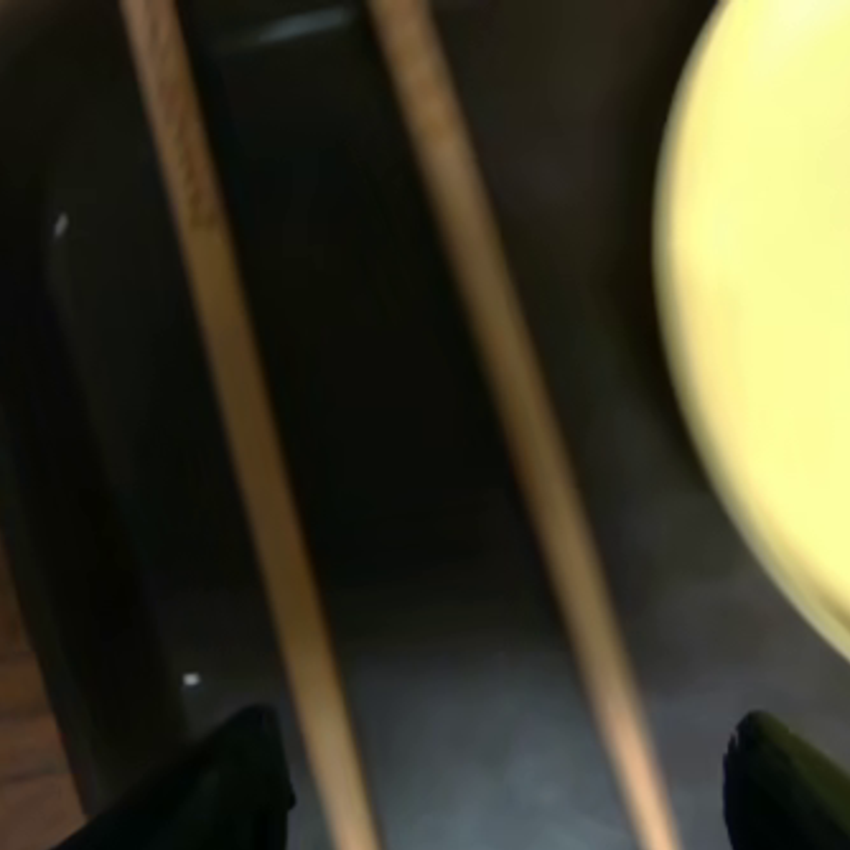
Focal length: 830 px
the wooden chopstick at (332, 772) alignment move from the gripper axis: Left 3.0 cm, then down 4.0 cm
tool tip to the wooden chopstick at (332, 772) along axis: 3.4 cm
